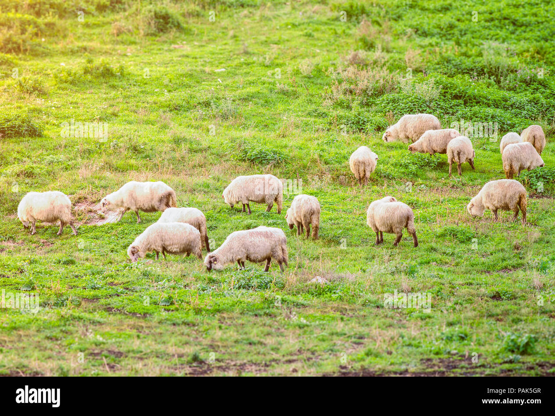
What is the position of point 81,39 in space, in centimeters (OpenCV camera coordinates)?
(-990, -849, 2803)

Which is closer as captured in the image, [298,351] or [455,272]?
[298,351]

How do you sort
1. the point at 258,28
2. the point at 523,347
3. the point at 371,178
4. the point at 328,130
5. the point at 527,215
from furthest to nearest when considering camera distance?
the point at 258,28 → the point at 328,130 → the point at 371,178 → the point at 527,215 → the point at 523,347

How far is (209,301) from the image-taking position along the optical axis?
949 cm

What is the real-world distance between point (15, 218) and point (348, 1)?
25463 mm

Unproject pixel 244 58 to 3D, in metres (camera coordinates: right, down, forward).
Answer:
(-1.57, -7.21, 26.77)

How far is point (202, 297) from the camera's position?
9.71 metres

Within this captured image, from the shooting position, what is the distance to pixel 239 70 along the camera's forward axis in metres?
25.6

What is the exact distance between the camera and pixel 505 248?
12695 mm

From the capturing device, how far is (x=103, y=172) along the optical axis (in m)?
17.3

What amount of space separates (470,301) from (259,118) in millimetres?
13614

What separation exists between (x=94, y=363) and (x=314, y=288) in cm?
440

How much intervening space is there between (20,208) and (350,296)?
29.6 feet

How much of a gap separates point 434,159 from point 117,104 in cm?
1231

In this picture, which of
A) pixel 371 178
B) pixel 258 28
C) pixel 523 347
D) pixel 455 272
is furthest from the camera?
pixel 258 28

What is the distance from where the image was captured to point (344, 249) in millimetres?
13068

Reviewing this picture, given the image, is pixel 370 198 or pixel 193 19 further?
pixel 193 19

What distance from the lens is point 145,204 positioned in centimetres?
1483

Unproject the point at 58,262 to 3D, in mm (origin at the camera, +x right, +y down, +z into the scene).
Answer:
(-4604, 1152, 11710)

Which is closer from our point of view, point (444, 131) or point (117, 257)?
point (117, 257)

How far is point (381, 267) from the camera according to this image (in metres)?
11.6

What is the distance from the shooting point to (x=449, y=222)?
1437cm

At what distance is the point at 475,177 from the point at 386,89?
23.0 ft
